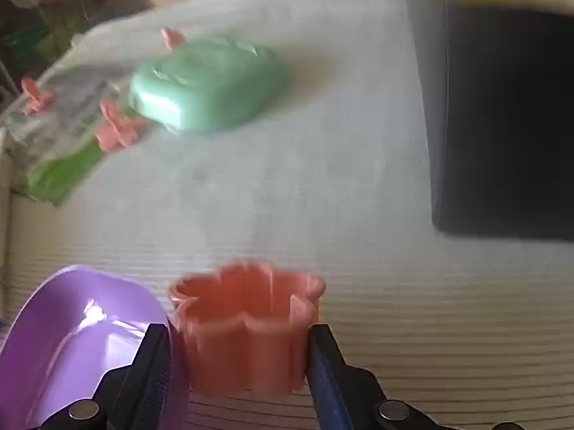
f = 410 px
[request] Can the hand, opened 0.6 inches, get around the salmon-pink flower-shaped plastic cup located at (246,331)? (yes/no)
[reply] No.
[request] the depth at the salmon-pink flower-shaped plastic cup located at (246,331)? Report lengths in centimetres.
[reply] 11.0 centimetres.
